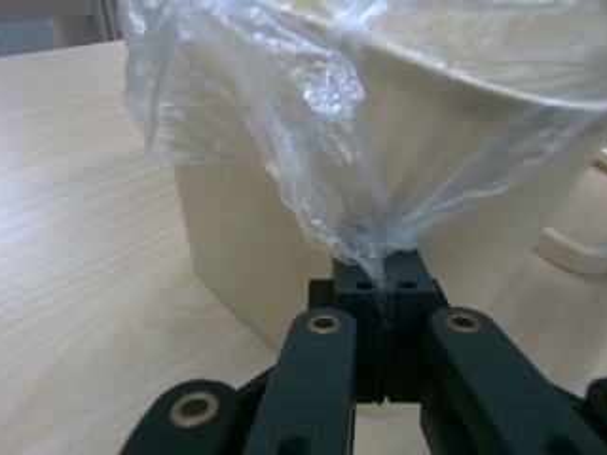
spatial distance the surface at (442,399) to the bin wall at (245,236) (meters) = 0.109
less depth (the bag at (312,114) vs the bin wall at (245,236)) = bag
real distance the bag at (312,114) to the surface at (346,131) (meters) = 0.009
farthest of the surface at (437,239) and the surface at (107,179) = surface at (107,179)
